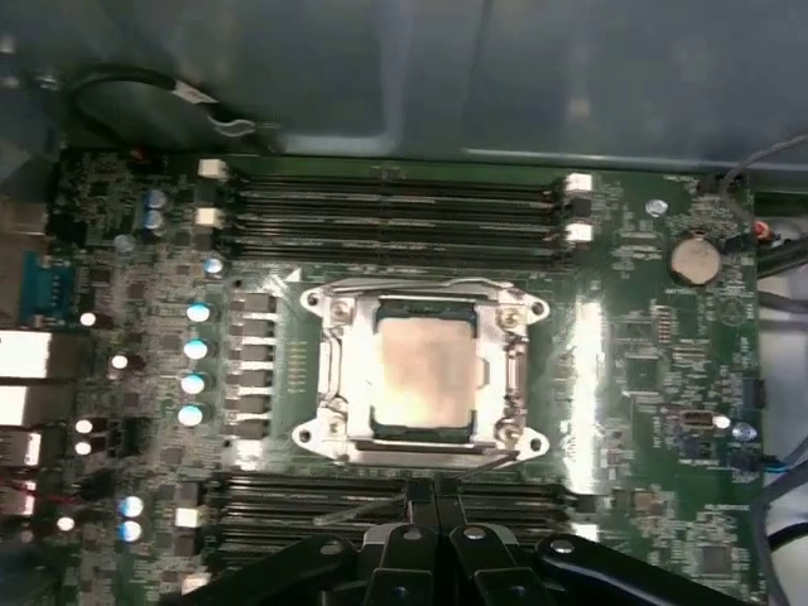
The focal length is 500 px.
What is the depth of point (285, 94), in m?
0.178
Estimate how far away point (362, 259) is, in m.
0.211
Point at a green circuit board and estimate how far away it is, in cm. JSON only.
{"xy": [640, 354], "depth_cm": 20.9}
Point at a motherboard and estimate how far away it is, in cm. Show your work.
Location: (301, 335)
Edges: (61, 378), (759, 378)
Span in pixels = 759 - 61 = 698 px
True span ≈ 28.3 cm
Depth = focal length · true span / span in pixels = 500 · 28.3 / 698 = 20.3 cm
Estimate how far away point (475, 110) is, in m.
0.178
